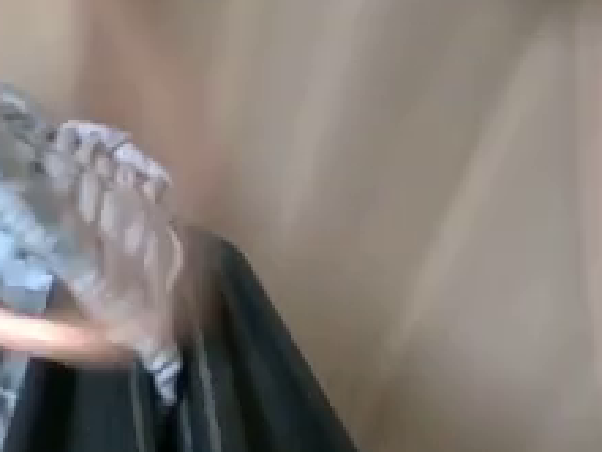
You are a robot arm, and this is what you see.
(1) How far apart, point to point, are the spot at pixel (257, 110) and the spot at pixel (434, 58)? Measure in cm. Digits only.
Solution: 11
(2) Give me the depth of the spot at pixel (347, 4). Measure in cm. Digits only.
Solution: 53
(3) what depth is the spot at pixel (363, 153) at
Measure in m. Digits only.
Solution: 0.58
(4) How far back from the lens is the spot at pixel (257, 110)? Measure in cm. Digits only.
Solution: 58
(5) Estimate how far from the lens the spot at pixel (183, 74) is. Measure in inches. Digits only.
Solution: 23
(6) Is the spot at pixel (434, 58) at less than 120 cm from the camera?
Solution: Yes.
